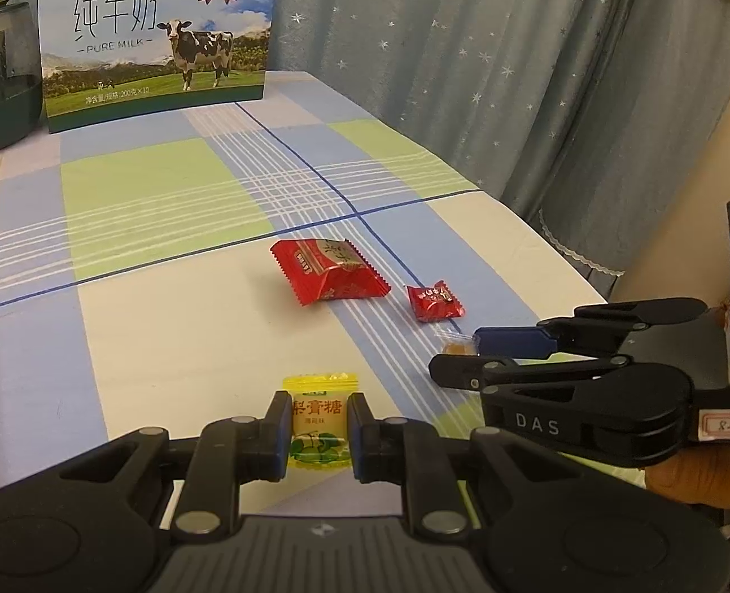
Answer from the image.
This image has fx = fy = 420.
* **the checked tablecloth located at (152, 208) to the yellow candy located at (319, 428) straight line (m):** 0.240
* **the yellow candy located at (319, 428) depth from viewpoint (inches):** 5.6
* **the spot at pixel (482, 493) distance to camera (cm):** 8.3
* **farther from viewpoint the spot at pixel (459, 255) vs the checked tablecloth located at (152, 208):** spot at pixel (459, 255)
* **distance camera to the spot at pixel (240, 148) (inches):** 15.2
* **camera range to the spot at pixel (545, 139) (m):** 1.197
